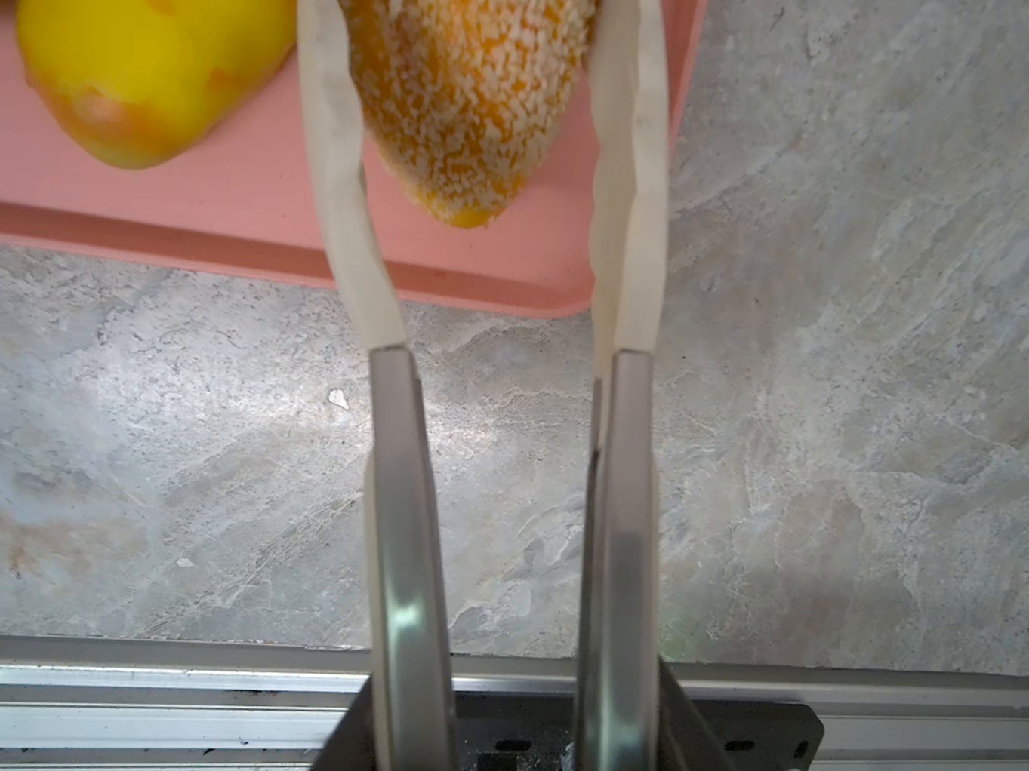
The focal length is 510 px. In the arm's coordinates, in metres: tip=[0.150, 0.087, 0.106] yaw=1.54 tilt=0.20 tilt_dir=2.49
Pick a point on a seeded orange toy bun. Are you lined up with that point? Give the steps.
Seeded orange toy bun: pixel (472, 54)
Spot straight below the gripper: (480, 447)
Error right in the picture ≈ -0.003 m
Error up in the picture ≈ 0.106 m
Picture right, in the arm's axes = (cos(yaw), sin(yaw)) = (cos(1.54), sin(1.54)) = (0.031, 1.000)
Picture up, in the arm's axes = (-sin(yaw), cos(yaw)) = (-1.000, 0.031)
Move = error right · picture right + error up · picture up = -0.003 · (0.031, 1.000) + 0.106 · (-1.000, 0.031) = (-0.106, 0.000) m
Goal = tip + move = (0.150, 0.087) + (-0.106, 0.000) = (0.044, 0.087) m
Distance to move = √((-0.106)² + 0.000²) = 0.106 m
Lined up (within 0.02 m)? 0.106 ≥ 0.02, so no
